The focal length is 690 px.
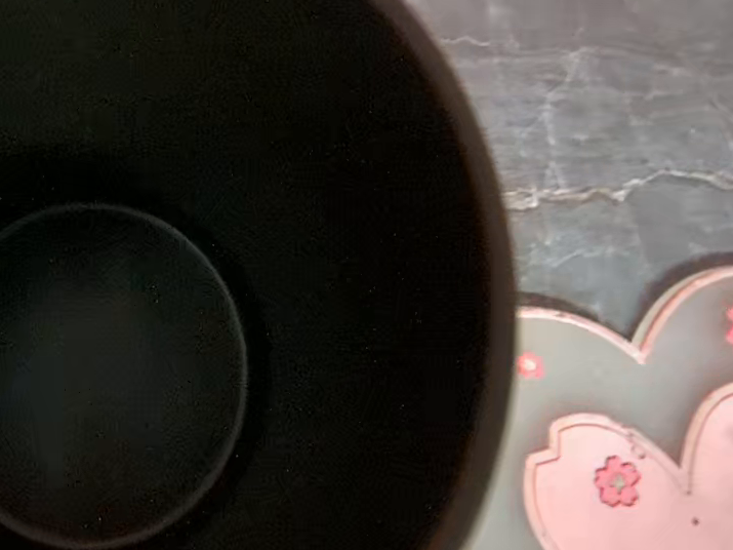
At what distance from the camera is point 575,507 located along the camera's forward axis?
18.5 cm

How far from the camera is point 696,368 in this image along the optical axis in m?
0.205

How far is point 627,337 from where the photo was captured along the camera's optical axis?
0.666ft

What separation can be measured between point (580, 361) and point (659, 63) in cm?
8.7

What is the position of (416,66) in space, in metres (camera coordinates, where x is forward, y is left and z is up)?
(0.072, -0.004, 0.019)

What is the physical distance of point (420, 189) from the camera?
0.077 metres

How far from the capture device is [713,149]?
0.747 ft

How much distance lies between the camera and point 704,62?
23.5cm

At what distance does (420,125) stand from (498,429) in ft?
0.092

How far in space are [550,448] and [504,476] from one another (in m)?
0.013

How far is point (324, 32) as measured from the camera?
78 mm

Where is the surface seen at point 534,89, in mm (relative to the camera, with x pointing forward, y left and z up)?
(215, -42, 48)

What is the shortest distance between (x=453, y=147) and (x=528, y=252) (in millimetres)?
133

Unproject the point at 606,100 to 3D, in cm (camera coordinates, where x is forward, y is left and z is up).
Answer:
(22.1, -6.0, 4.5)

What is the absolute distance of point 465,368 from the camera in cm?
7.0

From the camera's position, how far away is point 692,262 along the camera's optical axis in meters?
0.216
